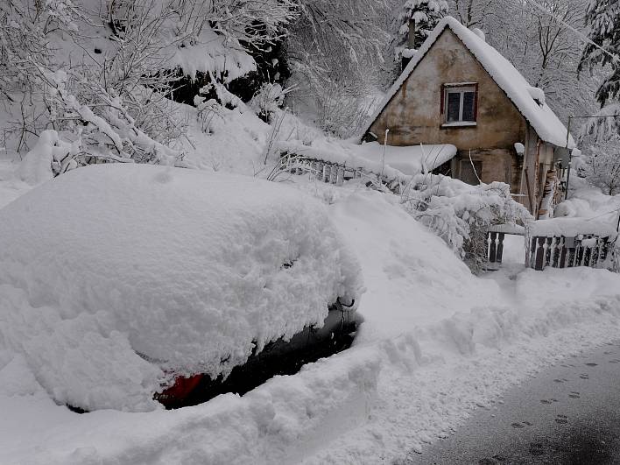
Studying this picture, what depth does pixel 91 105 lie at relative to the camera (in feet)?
27.8

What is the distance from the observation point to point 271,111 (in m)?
17.3

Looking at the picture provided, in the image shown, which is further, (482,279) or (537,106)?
(537,106)

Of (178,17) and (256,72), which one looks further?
(256,72)

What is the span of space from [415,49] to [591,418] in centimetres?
2374

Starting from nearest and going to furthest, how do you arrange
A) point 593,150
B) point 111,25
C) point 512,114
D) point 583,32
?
point 111,25
point 512,114
point 593,150
point 583,32

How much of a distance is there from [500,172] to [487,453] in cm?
1472

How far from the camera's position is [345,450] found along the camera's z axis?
3.11 m

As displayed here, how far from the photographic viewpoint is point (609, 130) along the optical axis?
76.1 ft

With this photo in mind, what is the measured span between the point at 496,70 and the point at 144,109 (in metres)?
11.7

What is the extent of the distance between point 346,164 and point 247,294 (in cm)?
1109

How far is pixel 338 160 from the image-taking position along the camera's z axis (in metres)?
13.5

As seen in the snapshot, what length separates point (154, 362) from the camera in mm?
2292

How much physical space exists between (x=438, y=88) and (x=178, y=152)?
486 inches

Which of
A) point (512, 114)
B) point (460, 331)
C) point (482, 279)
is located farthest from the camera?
point (512, 114)

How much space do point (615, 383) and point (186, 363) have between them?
14.0 feet

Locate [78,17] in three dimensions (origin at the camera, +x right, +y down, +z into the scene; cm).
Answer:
(-521, -484, 1116)

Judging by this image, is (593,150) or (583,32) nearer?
(593,150)

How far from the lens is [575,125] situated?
93.7ft

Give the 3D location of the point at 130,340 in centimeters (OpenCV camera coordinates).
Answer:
(-81, 49, 226)

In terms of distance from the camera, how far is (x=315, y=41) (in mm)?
18882

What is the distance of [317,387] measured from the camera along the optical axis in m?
3.17

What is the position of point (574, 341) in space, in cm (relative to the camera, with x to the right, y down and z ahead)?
(314, 130, 602)
